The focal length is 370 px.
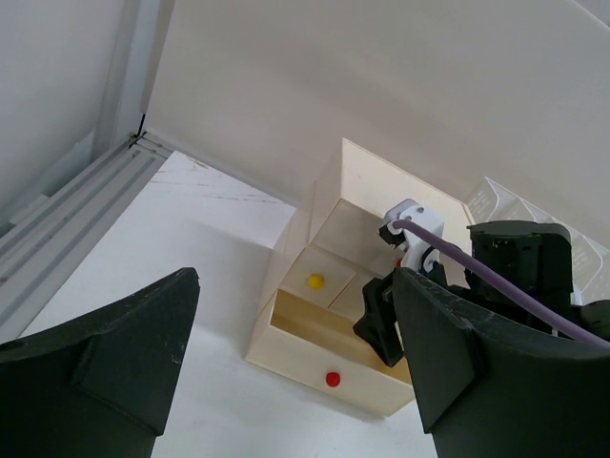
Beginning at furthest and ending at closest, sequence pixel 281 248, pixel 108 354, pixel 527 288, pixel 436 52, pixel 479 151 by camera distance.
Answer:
pixel 479 151 > pixel 436 52 > pixel 281 248 > pixel 527 288 > pixel 108 354

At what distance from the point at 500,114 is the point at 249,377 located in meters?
0.63

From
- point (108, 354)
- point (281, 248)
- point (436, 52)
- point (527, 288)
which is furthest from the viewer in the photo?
point (436, 52)

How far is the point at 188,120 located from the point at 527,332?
755 mm

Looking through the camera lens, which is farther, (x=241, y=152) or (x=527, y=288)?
(x=241, y=152)

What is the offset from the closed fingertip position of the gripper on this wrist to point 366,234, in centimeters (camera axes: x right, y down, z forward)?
(7.3, -1.6, 27.8)

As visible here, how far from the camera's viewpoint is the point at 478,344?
0.07m

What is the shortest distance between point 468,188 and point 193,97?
22.93 inches

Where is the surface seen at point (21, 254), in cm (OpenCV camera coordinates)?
(-35.1, 2.4, 45.2)

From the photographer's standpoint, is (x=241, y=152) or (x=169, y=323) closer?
(x=169, y=323)

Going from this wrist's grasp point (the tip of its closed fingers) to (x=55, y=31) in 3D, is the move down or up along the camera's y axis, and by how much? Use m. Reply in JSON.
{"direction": "up", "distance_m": 0.281}

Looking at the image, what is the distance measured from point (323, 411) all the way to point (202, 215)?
1.207 ft

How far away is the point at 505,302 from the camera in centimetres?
28.2

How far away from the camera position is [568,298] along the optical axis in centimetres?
27.5

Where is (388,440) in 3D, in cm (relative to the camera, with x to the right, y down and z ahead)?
(10.9, 27.8, 49.9)

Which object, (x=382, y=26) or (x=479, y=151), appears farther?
(x=479, y=151)

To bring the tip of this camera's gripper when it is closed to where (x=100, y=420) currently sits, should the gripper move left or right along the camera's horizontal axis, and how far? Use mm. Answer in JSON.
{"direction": "left", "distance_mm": 39}

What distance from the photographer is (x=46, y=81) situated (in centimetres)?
51.1

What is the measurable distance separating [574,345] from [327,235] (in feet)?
1.20

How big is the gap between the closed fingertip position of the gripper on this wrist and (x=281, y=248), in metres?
0.44

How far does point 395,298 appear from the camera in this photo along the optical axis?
0.14 metres

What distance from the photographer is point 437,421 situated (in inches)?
3.86

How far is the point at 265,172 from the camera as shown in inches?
31.03

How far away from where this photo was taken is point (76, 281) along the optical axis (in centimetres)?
44.8

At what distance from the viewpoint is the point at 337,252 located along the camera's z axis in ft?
1.47

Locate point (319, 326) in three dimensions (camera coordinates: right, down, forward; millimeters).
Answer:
(19, 142, 576)

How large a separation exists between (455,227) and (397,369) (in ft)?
0.70
